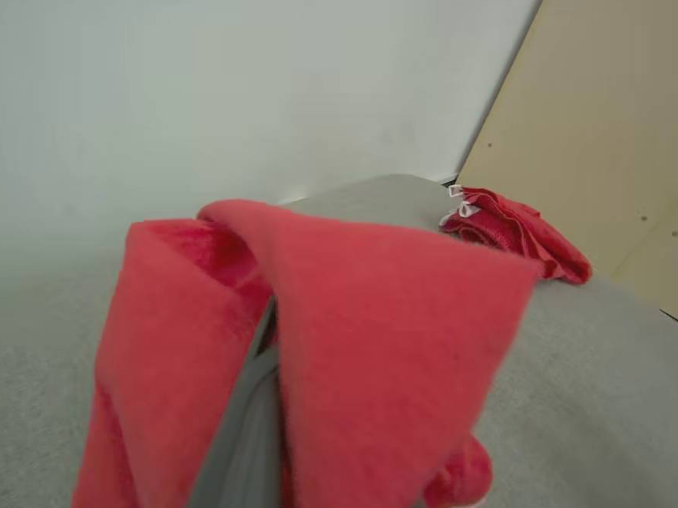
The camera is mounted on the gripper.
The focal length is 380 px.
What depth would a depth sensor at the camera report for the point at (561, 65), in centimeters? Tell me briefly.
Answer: Roughly 96.7 centimetres.
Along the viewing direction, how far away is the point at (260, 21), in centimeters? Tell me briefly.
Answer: The point at (260, 21) sits about 56.8 centimetres away.
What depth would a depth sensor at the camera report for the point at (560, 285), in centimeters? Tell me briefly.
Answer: 45.2 centimetres.
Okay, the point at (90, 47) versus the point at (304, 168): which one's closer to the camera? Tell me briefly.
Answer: The point at (90, 47), I think.
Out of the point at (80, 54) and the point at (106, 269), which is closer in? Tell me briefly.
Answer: The nearer one is the point at (106, 269).
